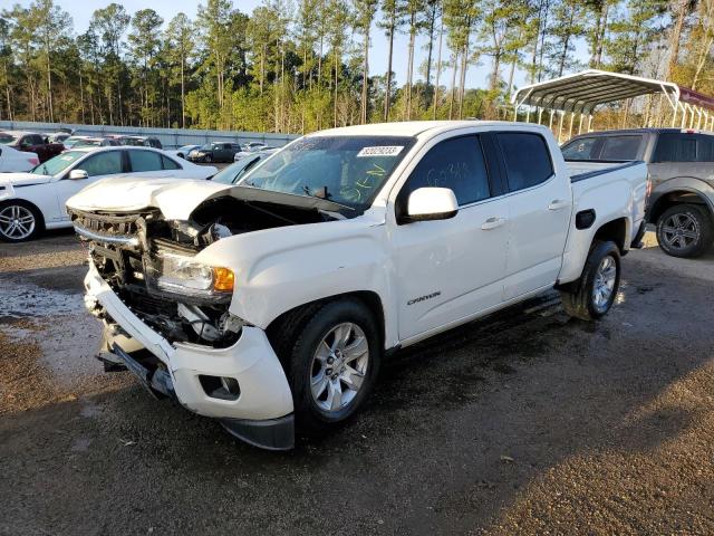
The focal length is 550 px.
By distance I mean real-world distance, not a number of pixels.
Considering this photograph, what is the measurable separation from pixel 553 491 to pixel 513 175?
237 cm

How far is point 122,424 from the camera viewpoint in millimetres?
3266

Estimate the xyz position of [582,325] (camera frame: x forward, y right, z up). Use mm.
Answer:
(5281, 2159, -549)

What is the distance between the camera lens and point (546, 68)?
3778 centimetres

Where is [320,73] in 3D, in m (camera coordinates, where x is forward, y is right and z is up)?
(57.94, -3.80, 20.41)

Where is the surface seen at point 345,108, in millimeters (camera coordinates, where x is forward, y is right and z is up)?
(50938, -1080, 14654)

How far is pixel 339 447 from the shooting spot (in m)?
3.11

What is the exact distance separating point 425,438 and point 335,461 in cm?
57

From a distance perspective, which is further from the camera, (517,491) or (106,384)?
(106,384)

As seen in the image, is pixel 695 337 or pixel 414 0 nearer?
pixel 695 337

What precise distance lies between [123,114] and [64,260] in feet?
257

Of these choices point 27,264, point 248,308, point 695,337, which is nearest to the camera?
point 248,308

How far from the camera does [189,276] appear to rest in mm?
2762

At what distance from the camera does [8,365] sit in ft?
13.3

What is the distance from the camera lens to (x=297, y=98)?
5766 centimetres

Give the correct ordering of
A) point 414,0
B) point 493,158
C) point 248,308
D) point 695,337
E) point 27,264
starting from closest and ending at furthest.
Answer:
1. point 248,308
2. point 493,158
3. point 695,337
4. point 27,264
5. point 414,0

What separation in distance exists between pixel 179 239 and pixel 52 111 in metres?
76.4

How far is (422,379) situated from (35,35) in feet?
247

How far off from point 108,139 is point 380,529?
2513cm

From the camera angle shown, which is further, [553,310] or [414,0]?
[414,0]

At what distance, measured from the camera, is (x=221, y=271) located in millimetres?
2617

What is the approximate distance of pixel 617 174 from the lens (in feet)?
17.5

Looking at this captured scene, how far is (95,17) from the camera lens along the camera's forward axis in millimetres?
71688
